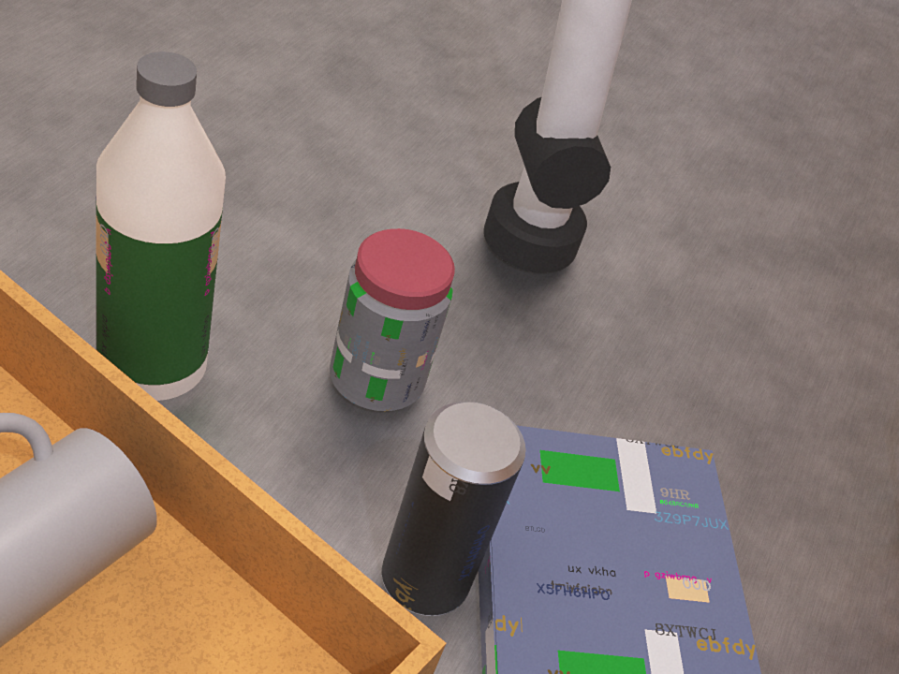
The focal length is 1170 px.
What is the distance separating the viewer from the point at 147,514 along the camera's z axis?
2.036 feet

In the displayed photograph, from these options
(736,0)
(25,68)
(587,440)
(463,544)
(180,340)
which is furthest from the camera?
(736,0)

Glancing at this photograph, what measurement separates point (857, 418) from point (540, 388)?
0.24 meters

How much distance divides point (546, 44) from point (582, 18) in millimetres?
388

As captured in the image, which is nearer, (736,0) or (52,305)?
(52,305)

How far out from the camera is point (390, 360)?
2.388 ft

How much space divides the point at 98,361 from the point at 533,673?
0.29m

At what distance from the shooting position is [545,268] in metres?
0.89

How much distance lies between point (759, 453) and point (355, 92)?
1.513 ft

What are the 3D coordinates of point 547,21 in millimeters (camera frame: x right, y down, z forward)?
(97, -313, 1168)

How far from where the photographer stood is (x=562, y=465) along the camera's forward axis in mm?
731

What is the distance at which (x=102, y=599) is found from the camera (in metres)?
0.63

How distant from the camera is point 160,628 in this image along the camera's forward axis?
62.7 cm

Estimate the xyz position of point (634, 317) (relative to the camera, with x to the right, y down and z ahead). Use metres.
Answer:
(0.140, -0.015, 0.888)

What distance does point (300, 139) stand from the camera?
95.1 cm

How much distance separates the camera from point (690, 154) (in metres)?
1.06

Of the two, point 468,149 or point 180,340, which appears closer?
point 180,340

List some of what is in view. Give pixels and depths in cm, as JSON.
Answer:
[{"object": "can", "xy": [451, 506], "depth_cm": 59.4}]
